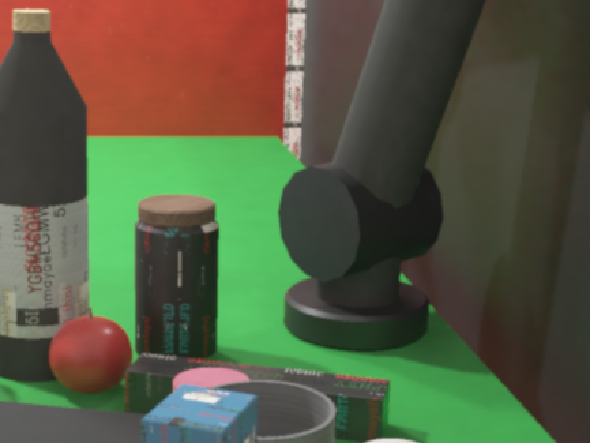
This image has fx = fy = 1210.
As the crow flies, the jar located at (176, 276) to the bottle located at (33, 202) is 5.5 in.
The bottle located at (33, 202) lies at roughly 39.4 in from the camera.
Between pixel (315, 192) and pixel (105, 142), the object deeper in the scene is pixel (105, 142).
